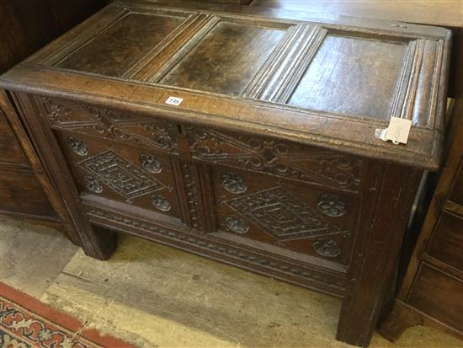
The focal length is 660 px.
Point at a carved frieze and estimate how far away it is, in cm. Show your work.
Position in the image: (219, 248)
Opposite edges: (87, 210), (343, 283)
Span in pixels = sqrt((343 - 87)^2 + (283 - 210)^2) = 266 px
Physical span: about 78.5 cm
Depth = focal length * physical span / span in pixels = 660 * 78.5 / 266 = 194.8 cm
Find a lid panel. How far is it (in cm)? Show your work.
Position in the image: (121, 45)
Opposite edges: (59, 66), (182, 18)
Span in pixels = sqrt((182 - 59)^2 + (66 - 18)^2) = 132 px
Physical span: about 38.0 cm
Depth = focal length * physical span / span in pixels = 660 * 38.0 / 132 = 190.0 cm
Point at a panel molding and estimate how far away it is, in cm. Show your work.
Position in the image: (172, 48)
Opposite edges: (135, 79), (212, 14)
Span in pixels = sqrt((212 - 135)^2 + (79 - 14)^2) = 101 px
Physical span: about 28.1 cm
Depth = focal length * physical span / span in pixels = 660 * 28.1 / 101 = 183.6 cm
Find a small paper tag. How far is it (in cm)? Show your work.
Position in the image: (395, 131)
Opposite edges: (375, 136), (411, 125)
Span in pixels = sqrt((411 - 375)^2 + (136 - 125)^2) = 38 px
Physical span: about 8.6 cm
Depth = focal length * physical span / span in pixels = 660 * 8.6 / 38 = 149.4 cm
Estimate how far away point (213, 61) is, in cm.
180.4
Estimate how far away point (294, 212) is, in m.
1.777
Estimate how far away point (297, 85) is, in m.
1.683
